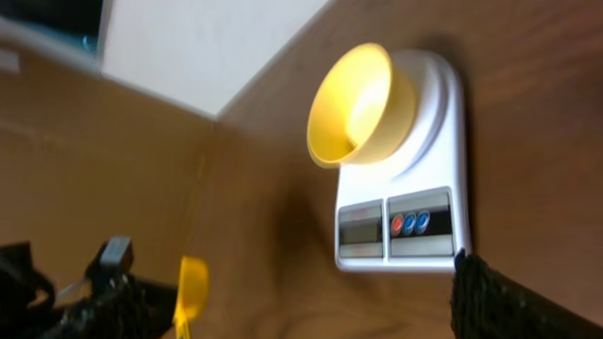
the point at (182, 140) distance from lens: 1055 millimetres
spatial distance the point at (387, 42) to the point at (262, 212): 336 millimetres
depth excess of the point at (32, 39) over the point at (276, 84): 146 millimetres
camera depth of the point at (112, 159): 940 millimetres
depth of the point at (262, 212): 615 millimetres
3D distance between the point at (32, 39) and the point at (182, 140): 464 millimetres
